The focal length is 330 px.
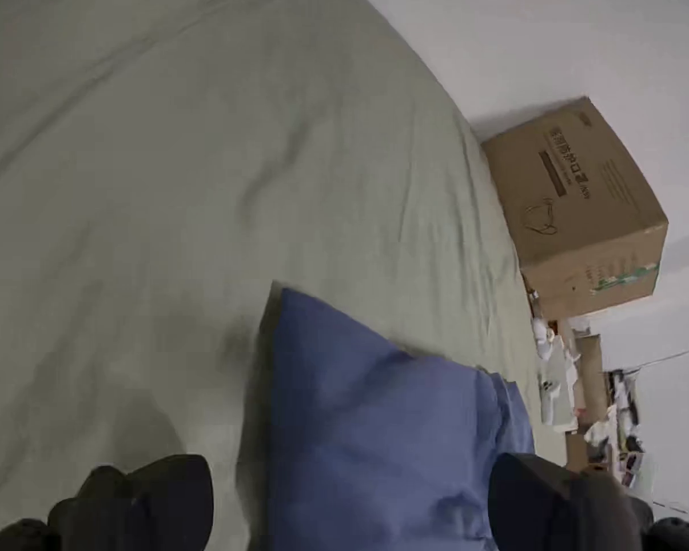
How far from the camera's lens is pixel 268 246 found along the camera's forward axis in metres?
0.171

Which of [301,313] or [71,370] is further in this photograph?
[301,313]

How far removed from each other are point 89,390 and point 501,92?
1.307m

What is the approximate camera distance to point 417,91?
0.593m

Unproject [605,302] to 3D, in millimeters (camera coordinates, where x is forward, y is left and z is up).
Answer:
(983, -1000, -69)

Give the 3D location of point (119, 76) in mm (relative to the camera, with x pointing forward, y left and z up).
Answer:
(127, 119, 111)

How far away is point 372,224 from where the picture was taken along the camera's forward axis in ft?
0.857

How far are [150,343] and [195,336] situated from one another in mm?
20

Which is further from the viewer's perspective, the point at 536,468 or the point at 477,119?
the point at 477,119

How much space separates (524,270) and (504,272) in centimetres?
32.6

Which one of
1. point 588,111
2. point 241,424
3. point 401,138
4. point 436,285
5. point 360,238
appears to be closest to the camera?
point 241,424

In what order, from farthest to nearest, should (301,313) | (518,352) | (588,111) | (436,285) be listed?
1. (588,111)
2. (518,352)
3. (436,285)
4. (301,313)

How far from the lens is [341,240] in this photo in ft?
0.729

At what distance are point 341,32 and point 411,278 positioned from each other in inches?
15.19

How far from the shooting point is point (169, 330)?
117 mm

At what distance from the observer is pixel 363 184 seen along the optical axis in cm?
27.3

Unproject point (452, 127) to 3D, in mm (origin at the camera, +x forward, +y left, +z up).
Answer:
(737, -264, 376)

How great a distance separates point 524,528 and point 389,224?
0.825ft

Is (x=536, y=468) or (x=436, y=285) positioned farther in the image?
(x=436, y=285)

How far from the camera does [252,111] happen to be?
0.647 feet

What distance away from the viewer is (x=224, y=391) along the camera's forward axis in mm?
125

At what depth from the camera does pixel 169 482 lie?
0.066 meters

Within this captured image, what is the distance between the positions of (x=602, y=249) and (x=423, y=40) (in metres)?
0.827
